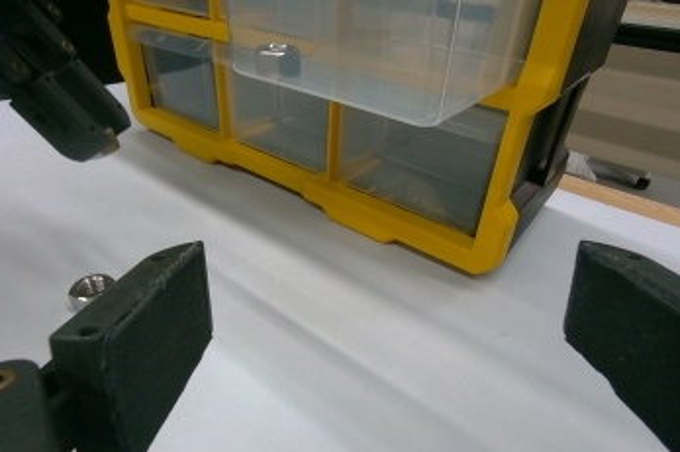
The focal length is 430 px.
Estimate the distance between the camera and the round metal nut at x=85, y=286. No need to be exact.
23 centimetres
